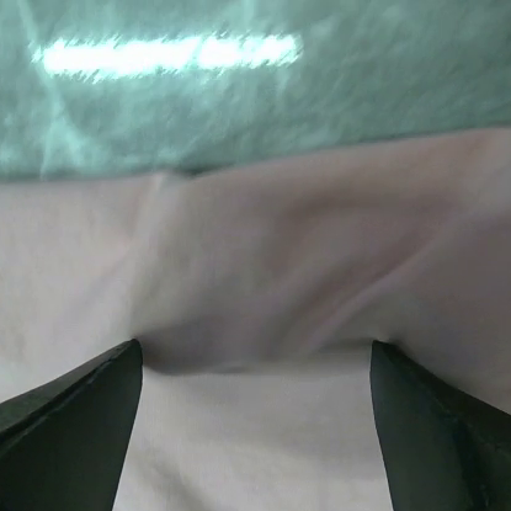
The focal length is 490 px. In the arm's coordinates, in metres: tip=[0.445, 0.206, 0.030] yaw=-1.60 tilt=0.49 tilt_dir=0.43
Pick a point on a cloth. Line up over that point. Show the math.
Cloth: pixel (491, 251)
Going straight down, the gripper lands at: (260, 340)
Error right in the picture ≈ 0.064 m
Error up in the picture ≈ 0.034 m
Picture right, in the arm's axes = (cos(yaw), sin(yaw)) = (cos(-1.60), sin(-1.60)) = (-0.029, -1.000)
Picture up, in the arm's axes = (-sin(yaw), cos(yaw)) = (1.000, -0.029)
Move = error right × picture right + error up × picture up = 0.064 × (-0.029, -1.000) + 0.034 × (1.000, -0.029) = (0.032, -0.065) m
Target = tip + move = (0.445, 0.206) + (0.032, -0.065) = (0.477, 0.141) m
Length of the move = √(0.032² + (-0.065)²) = 0.072 m
Lined up already (within 0.02 m)? 0.072 ≥ 0.02, so no
